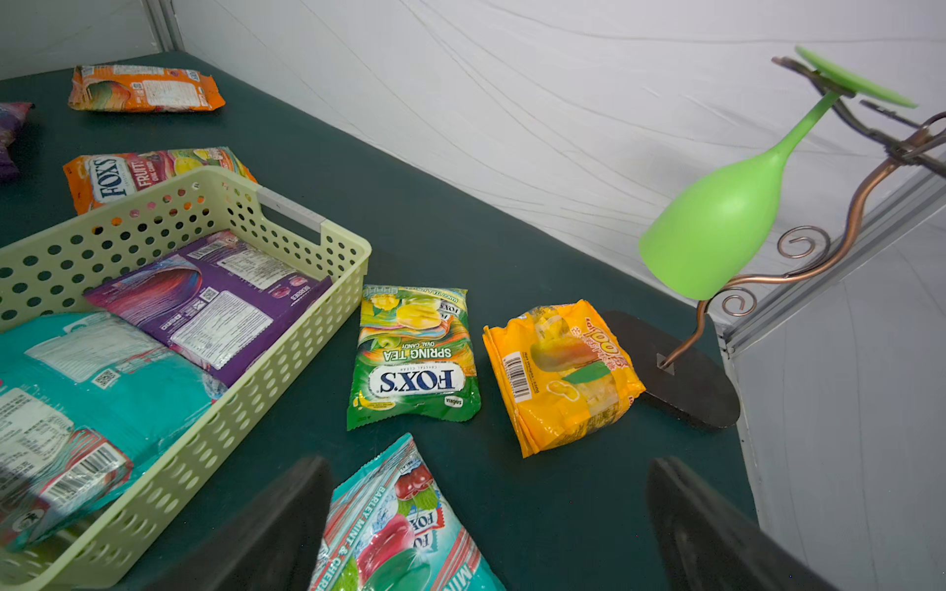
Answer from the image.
The pale yellow-green basket at <100, 245> is located 40.0 centimetres from the end effector's fingertips.
The fingertips would draw even with the purple candy bag at <215, 298> after a forward move of 22.9 centimetres.
In the left-right direction, the yellow mango bag at <569, 382> is displaced from the claw by 9.1 centimetres right.
